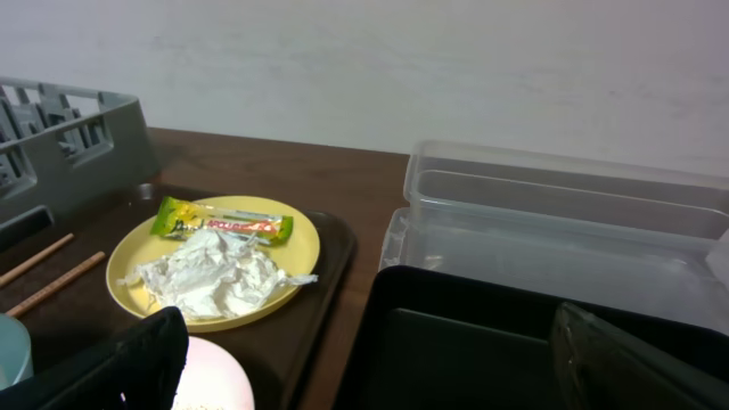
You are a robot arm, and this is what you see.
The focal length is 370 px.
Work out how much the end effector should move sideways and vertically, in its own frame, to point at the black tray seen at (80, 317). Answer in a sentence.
Shift 226 mm left and 133 mm down.
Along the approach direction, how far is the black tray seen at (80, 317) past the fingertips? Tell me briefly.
Something like 155 mm.
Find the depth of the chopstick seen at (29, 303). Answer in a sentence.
It's 296 mm away.
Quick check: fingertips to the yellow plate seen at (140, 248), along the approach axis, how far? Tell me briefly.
228 mm forward.
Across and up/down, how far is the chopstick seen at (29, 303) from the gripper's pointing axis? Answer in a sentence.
Move 270 mm left and 126 mm down.
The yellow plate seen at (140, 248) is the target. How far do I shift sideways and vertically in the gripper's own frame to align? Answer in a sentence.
Shift 212 mm left and 114 mm down.
